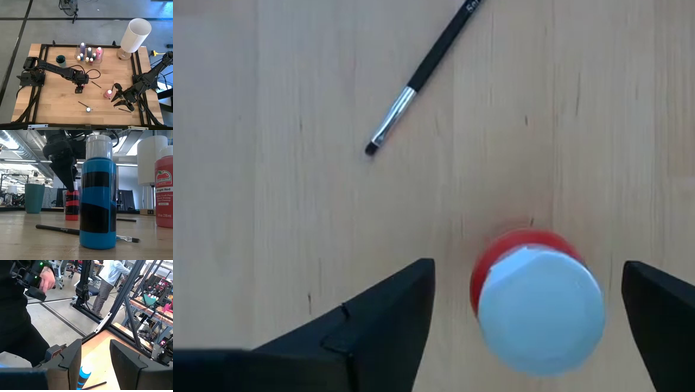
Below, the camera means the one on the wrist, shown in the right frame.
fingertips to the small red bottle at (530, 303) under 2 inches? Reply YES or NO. YES
